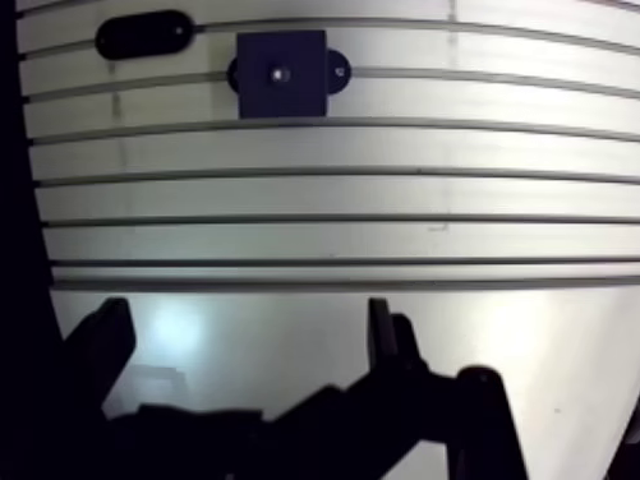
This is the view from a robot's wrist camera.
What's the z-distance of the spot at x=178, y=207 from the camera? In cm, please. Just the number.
51.0
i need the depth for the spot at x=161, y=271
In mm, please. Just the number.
536
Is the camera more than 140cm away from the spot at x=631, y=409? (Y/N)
N
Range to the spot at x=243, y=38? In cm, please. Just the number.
38.0
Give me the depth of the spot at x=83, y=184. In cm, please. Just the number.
50.3
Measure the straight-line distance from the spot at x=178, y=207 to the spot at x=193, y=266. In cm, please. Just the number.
7.0
